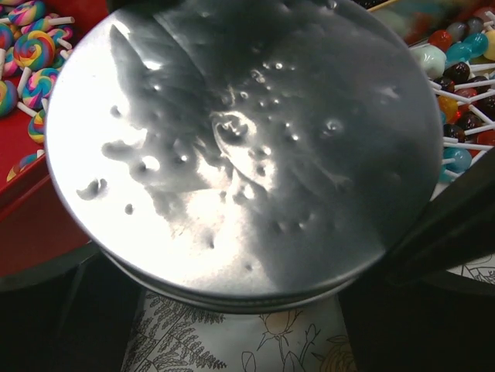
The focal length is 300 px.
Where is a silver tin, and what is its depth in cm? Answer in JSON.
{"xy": [241, 145], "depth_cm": 6.0}
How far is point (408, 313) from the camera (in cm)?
7.2
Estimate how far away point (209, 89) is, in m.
0.065
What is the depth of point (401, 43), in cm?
7.1
